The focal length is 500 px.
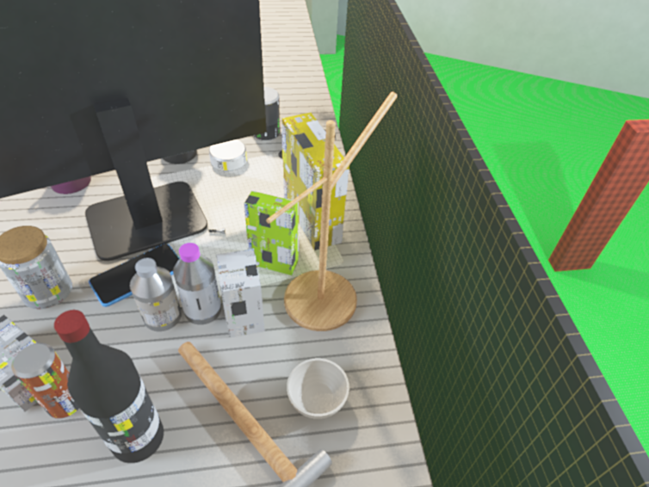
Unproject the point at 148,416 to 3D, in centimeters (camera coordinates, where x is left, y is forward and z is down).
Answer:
(23.5, 67.3, 23.0)

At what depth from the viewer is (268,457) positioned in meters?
0.708

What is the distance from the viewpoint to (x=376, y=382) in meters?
0.817

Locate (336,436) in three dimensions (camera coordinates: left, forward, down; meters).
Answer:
(-0.019, 0.754, 0.291)

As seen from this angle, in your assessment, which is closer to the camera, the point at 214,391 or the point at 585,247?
the point at 214,391

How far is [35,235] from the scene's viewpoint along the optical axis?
2.710 feet

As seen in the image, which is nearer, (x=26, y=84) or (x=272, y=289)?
(x=26, y=84)

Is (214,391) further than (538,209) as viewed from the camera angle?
No

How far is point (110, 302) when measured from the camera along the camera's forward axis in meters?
0.894

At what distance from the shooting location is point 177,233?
3.317 feet

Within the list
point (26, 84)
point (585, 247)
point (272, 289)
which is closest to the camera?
point (26, 84)

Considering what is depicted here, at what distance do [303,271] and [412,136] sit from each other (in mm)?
514

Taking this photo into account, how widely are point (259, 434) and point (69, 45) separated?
640 millimetres

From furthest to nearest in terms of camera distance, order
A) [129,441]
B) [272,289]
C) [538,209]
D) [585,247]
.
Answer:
1. [538,209]
2. [585,247]
3. [272,289]
4. [129,441]

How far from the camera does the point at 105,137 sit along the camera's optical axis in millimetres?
851

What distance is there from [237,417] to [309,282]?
0.931ft

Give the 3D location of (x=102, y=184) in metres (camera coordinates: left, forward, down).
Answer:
(0.489, 1.117, -0.130)

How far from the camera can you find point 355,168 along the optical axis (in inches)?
80.99

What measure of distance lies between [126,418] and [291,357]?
0.288m

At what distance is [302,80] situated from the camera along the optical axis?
145.8cm

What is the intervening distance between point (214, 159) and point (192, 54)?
32.3 cm

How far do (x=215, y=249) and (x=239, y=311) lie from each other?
0.224 meters

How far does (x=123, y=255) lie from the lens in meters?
0.972
